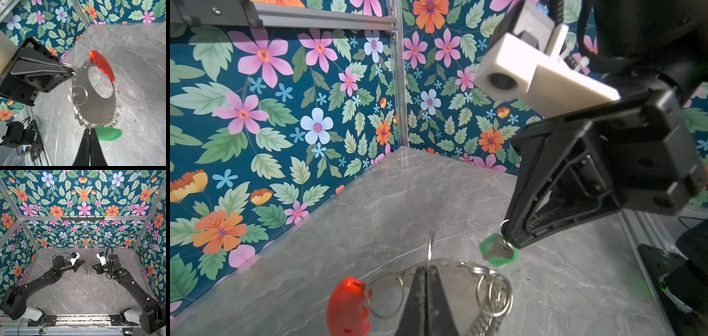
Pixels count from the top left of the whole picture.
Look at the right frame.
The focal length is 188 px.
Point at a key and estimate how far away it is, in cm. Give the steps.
Location: (497, 253)
Opposite edges: (484, 239), (509, 263)
Size in the image = sqrt((509 - 484)^2 + (263 - 239)^2) = 35 px
Real size: about 2.4 cm
Depth = focal length * real size / size in the image = 188 * 2.4 / 35 = 12.9 cm
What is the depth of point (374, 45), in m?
0.581
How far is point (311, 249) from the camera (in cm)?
41.3
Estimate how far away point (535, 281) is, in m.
0.363
